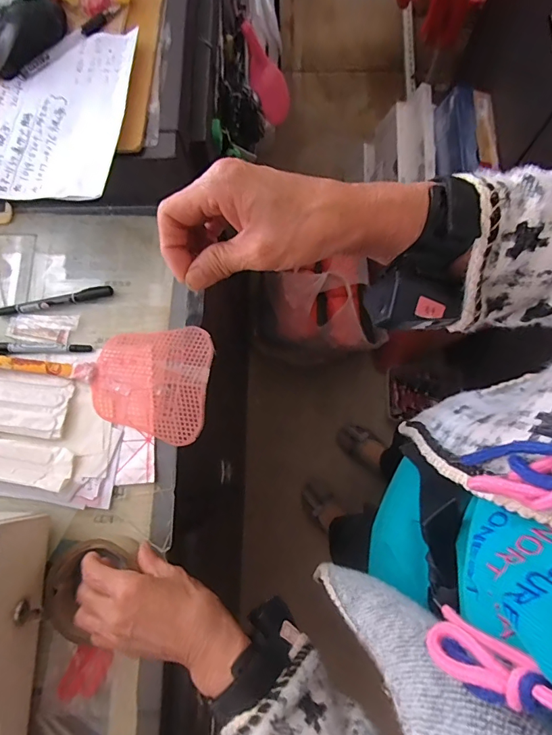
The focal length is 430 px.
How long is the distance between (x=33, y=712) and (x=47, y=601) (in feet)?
0.423

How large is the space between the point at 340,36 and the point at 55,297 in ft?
5.409

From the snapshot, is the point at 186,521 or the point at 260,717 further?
the point at 186,521

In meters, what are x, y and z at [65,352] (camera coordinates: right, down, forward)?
(-0.240, -0.016, 0.484)

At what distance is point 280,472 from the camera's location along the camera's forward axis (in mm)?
1233

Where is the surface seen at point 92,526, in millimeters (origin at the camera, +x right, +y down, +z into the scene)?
(-195, 170, 445)

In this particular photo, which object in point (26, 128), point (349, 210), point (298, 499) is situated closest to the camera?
point (349, 210)

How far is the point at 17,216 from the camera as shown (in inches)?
21.07

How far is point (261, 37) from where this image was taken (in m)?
0.906

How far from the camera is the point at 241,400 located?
1.261 meters

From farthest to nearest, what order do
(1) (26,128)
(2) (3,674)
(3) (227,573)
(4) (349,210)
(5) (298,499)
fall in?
(5) (298,499) → (3) (227,573) → (1) (26,128) → (2) (3,674) → (4) (349,210)

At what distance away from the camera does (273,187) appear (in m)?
0.247

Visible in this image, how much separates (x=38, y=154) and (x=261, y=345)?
0.729 m

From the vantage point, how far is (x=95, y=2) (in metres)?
0.485

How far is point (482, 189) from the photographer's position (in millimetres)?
267

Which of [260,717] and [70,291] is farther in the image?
[70,291]

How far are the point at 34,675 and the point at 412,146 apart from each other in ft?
3.850

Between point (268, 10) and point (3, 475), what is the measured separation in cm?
98.3

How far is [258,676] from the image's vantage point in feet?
0.995

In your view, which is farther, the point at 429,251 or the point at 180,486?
the point at 180,486

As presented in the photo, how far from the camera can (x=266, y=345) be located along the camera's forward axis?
1.122 m

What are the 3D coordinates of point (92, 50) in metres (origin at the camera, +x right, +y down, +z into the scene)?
(-0.199, -0.344, 0.481)

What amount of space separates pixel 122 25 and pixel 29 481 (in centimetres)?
50.9
